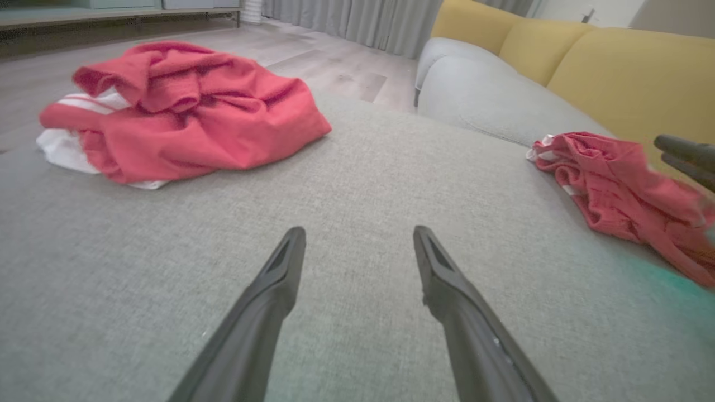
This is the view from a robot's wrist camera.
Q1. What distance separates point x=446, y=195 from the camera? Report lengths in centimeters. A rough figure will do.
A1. 24 centimeters

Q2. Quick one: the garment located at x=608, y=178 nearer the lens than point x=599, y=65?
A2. yep

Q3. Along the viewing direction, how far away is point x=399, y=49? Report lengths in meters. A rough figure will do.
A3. 3.27 meters

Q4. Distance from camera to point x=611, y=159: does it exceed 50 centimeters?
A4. nope

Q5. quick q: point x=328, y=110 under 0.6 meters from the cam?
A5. yep

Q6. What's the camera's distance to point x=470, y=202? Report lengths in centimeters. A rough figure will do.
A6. 24 centimeters

